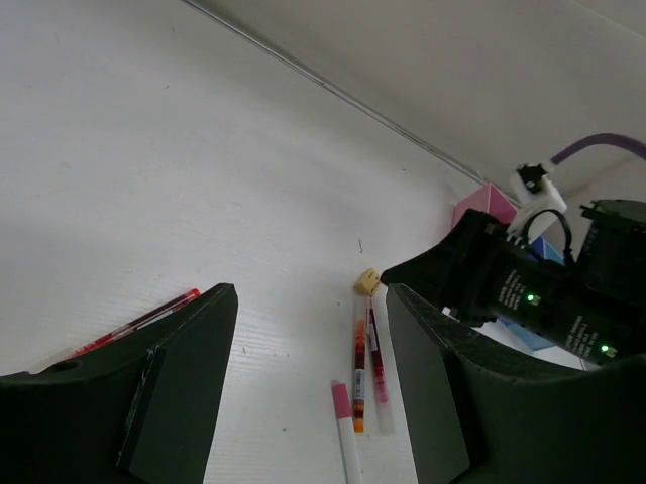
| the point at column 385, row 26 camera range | 56.6 cm |
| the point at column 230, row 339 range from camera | 13.8 cm |
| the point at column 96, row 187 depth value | 31.6 cm |
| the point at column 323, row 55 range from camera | 60.7 cm |
